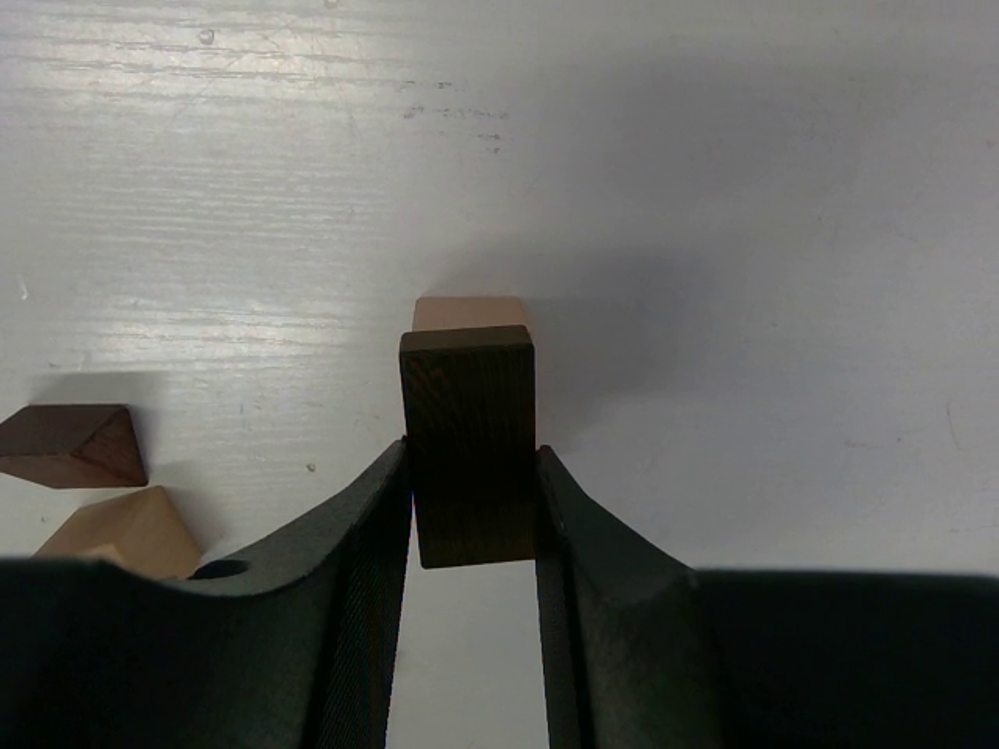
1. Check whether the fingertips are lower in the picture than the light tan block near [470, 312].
Yes.
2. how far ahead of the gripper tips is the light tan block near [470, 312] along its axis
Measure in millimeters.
36 millimeters.
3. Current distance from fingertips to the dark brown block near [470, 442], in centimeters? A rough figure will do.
1 centimeter.
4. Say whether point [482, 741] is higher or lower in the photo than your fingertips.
Lower.
